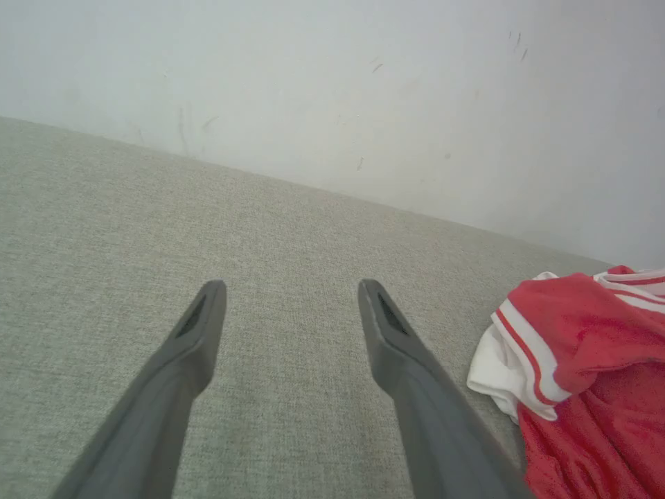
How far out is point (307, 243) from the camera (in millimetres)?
262

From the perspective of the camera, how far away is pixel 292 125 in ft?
1.545

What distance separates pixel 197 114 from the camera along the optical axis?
0.445 metres

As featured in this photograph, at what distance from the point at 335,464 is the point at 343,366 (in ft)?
0.154

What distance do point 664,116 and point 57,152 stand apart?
2.590 ft

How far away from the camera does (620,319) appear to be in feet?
0.558

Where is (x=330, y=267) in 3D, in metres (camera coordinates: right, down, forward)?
(-0.003, 0.013, 0.246)

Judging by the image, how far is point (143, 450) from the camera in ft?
0.177

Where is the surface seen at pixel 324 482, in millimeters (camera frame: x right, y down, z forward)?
(-4, 94, 138)

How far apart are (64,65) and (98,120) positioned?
0.244 feet

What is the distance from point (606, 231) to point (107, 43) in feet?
2.828

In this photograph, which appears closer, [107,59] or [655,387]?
[655,387]

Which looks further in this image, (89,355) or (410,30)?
(410,30)

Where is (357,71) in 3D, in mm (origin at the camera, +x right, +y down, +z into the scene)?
(32, -230, 437)

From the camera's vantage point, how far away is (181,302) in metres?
0.179

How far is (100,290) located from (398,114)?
0.431 m

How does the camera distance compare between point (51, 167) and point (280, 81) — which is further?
point (280, 81)

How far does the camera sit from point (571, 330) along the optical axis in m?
0.178

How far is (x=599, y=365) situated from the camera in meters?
0.158

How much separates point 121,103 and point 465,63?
1.495ft

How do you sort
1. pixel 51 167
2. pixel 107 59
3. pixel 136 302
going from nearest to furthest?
pixel 136 302, pixel 51 167, pixel 107 59

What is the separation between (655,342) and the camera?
0.158 m

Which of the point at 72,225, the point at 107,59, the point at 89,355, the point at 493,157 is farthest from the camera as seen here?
the point at 493,157
